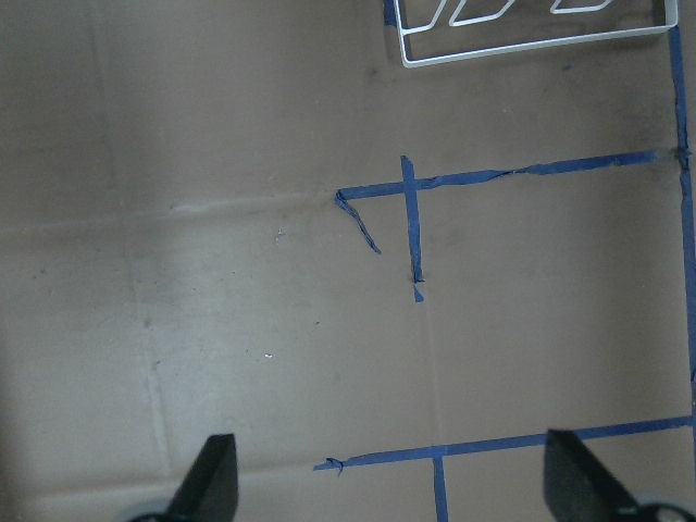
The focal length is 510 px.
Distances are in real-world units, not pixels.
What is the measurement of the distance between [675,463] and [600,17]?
1.325ft

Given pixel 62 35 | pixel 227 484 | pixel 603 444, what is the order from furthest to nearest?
pixel 603 444, pixel 62 35, pixel 227 484

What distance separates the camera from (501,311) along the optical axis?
0.450 meters

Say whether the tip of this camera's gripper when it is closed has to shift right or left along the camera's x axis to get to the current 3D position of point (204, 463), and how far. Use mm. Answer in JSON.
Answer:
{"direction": "left", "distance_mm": 48}

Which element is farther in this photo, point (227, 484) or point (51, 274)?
point (51, 274)

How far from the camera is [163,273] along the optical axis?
448 millimetres

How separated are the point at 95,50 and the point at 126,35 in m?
0.030

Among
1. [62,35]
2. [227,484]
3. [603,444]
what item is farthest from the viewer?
[603,444]

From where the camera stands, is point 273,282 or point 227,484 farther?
point 273,282

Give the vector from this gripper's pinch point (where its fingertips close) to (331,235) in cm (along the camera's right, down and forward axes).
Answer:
(-2.9, -8.0, 28.4)

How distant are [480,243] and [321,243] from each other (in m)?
0.139

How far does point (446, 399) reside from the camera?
458 millimetres

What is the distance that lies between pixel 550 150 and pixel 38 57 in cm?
44.7

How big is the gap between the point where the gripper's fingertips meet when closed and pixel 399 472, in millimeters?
336

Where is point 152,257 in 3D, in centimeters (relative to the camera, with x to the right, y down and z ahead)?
(-17.4, -0.3, 44.7)

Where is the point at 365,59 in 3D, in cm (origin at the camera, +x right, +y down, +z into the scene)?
(1.3, -17.2, 43.0)

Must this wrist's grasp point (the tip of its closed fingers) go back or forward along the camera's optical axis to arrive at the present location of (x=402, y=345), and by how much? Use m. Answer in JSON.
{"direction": "forward", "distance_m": 0.293}

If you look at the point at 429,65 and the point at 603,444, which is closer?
the point at 429,65

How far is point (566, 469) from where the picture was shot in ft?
0.426

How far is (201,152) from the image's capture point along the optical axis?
43.8 cm

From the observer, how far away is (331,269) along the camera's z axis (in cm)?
44.7

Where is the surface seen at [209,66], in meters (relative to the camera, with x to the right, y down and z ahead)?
(-0.120, -0.166, 0.431)

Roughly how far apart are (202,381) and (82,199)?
19.2cm

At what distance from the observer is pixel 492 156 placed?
437 mm

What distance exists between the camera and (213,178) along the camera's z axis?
1.443ft

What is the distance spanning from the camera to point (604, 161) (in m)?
0.437

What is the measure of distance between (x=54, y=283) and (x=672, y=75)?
0.568m
